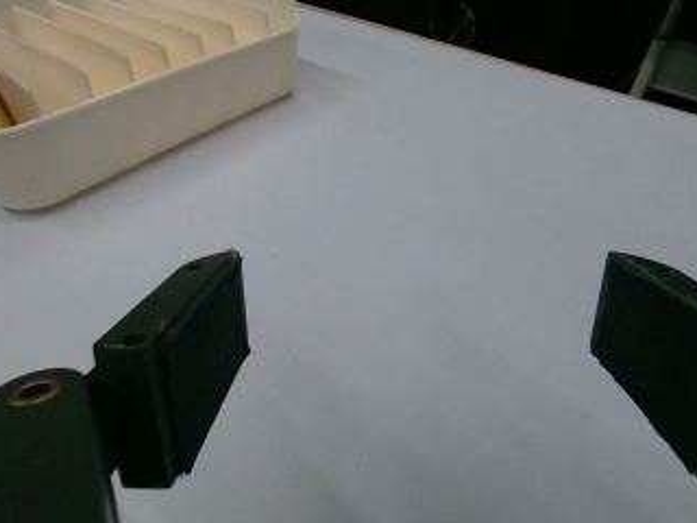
Q: Which of the spot at (260, 77) and the tray located at (136, 120) is the camera farther from?
[a] the tray located at (136, 120)
[b] the spot at (260, 77)
A: [b]
Q: For this image, determine the depth of the spot at (18, 262).
[a] 12.4 centimetres
[b] 85.2 centimetres
[c] 23.5 centimetres
[d] 44.8 centimetres
A: [c]
Q: Estimate how far from the lens the spot at (362, 338) is.
[a] 20.1 centimetres
[b] 72.7 centimetres
[c] 138.2 centimetres
[d] 38.2 centimetres
A: [a]
Q: Which sits closer to the camera, the spot at (582, 203) or the spot at (75, 388), in this frame?
[a] the spot at (75, 388)
[b] the spot at (582, 203)
A: [a]
Q: The spot at (59, 391) — depth?
[a] 6.3 centimetres
[b] 15.8 centimetres
[c] 10.0 centimetres
[d] 25.0 centimetres
A: [a]
Q: Is it more than 3 centimetres from the camera to the spot at (691, 406)?
[a] No
[b] Yes
A: [b]
